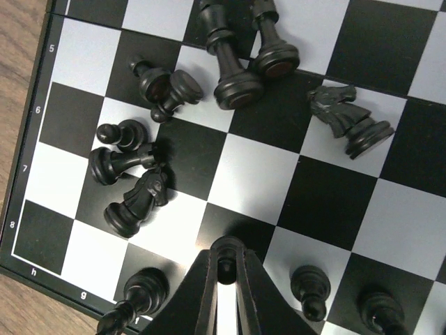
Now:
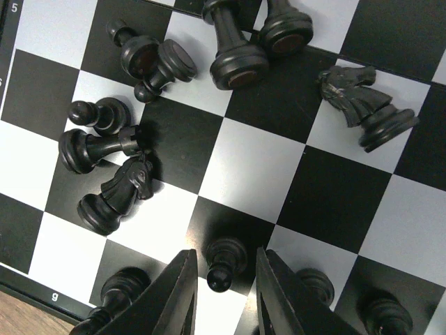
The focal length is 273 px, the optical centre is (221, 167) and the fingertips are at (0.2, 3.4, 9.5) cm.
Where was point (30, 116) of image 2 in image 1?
[63, 138]
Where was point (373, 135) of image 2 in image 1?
[355, 143]
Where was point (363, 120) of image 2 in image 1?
[346, 131]
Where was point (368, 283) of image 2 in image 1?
[362, 277]
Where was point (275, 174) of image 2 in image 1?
[274, 181]
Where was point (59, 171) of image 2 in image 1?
[87, 183]
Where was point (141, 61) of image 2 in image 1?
[156, 89]
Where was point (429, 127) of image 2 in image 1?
[408, 135]
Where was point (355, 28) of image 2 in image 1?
[337, 54]
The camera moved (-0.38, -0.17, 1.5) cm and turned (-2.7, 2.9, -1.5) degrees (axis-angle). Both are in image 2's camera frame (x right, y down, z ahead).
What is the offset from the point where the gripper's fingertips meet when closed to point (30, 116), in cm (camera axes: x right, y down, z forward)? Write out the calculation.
Same point in image 1: (63, 138)
Lens distortion: small
Corrected for the turn = (63, 138) rotated by (2.7, -2.9, 1.5) degrees = (44, 119)
Parallax in x = 44 - 30 = 14 px
Pixels from centre = 44 - 221 = -177 px
Depth = (focal length × move right - pixels from centre × move ahead) / parallax = (273 × (-0.38) - (-177) × 1.5) / 14 = (-103.74 - (-265.5)) / 14 = 161.76 / 14 = 11.6 cm
Right of the camera ≈ -8.3 cm
Down from the camera ≈ -2.2 cm
From the fingertips = (right, down, depth) - fingertips = (-8.3, -2.2, 11.6) - (0.2, 3.4, 9.5) = (-8.5, -5.6, 2.1) cm
Between the fingers? no
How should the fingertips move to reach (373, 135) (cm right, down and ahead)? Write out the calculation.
Same point in image 1: (355, 143)
Lens distortion: small
Corrected for the turn = (355, 143) rotated by (2.7, -2.9, 1.5) degrees = (340, 134)
Parallax in x = 340 - 373 = -33 px
Pixels from centre = 340 - 221 = 119 px
Depth = (focal length × move right - pixels from centre × move ahead) / parallax = (273 × (-0.38) - 119 × 1.5) / (-33) = (-103.74 - 178.5) / (-33) = -282.24 / (-33) = 8.6 cm
Right of the camera = (x - centre x) × depth / focal length = (373 - 221) × 8.6 / 273 = 4.8 cm
Down from the camera = (y - centre y) × depth / focal length = (135 - 167) × 8.6 / 273 = -1.0 cm
From the fingertips = (right, down, depth) - fingertips = (4.8, -1.0, 8.6) - (0.2, 3.4, 9.5) = (4.6, -4.4, -0.9) cm
Between the fingers? no
